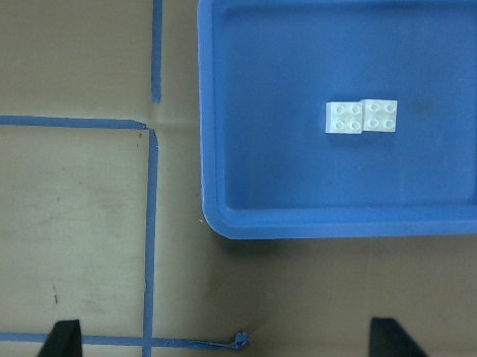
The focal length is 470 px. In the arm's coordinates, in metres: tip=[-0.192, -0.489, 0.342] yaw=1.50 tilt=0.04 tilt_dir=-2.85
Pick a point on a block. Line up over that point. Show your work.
Block: at (343, 115)
Going straight down, the gripper lands at: (208, 190)
Error right in the picture ≈ 0.138 m
Error up in the picture ≈ 0.075 m
Picture right, in the arm's axes = (cos(yaw), sin(yaw)) = (cos(1.50), sin(1.50)) = (0.071, 0.997)
Picture up, in the arm's axes = (-sin(yaw), cos(yaw)) = (-0.997, 0.071)
Move = error right * picture right + error up * picture up = 0.138 * (0.071, 0.997) + 0.075 * (-0.997, 0.071) = (-0.065, 0.143) m
New position = tip + move = (-0.192, -0.489) + (-0.065, 0.143) = (-0.257, -0.346) m
Distance to move = sqrt((-0.065)^2 + 0.143^2) = 0.157 m
Lined up before moving (within 0.02 m)? 0.157 >= 0.02, so no
